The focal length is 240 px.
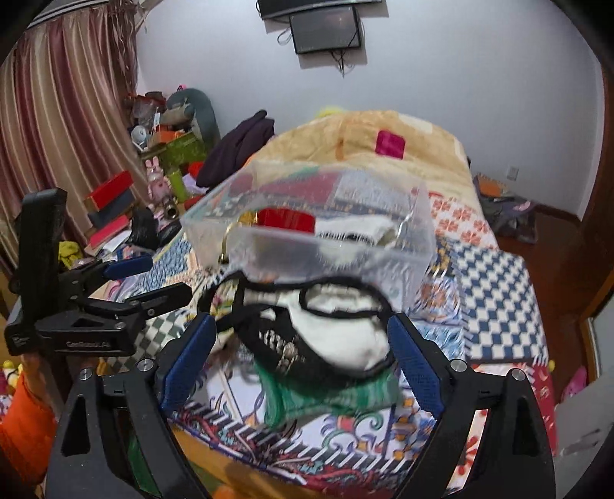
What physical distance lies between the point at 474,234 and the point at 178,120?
6.234ft

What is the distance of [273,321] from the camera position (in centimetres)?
13.9

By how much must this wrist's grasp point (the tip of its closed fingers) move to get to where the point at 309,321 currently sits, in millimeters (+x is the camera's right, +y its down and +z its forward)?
(6, 13, 44)

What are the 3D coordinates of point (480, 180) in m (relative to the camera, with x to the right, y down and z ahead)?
(1.061, -0.434, 1.048)

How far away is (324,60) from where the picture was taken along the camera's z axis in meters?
1.067

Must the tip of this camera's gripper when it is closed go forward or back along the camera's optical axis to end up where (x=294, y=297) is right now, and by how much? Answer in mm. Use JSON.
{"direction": "forward", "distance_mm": 63}

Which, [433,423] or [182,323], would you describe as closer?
[433,423]

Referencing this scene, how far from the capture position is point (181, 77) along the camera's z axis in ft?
4.378

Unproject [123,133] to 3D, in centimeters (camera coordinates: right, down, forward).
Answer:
(-139.6, -95.7, 129.7)

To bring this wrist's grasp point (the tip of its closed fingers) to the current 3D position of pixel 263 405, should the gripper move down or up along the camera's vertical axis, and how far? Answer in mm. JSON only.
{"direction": "down", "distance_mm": 84}

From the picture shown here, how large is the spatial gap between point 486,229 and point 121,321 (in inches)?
21.00

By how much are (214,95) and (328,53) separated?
903 millimetres

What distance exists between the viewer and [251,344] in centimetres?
13.4

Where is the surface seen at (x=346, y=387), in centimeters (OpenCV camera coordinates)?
(3.1, 9.0, 14.1)

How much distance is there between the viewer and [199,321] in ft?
0.317

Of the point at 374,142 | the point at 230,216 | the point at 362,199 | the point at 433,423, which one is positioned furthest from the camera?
the point at 374,142

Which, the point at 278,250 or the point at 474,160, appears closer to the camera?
the point at 278,250

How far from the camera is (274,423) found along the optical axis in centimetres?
12.2

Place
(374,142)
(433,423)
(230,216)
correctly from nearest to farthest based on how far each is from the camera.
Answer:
1. (433,423)
2. (230,216)
3. (374,142)

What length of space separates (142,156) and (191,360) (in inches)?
75.49

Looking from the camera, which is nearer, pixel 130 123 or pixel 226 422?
pixel 226 422

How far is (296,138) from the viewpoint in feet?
2.380

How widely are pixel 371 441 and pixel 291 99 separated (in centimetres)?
166.5

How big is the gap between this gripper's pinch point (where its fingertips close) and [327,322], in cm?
4.7

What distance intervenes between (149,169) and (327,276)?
3.793 ft

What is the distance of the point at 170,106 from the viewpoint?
142.0 cm

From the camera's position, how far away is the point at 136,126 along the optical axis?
142.8cm
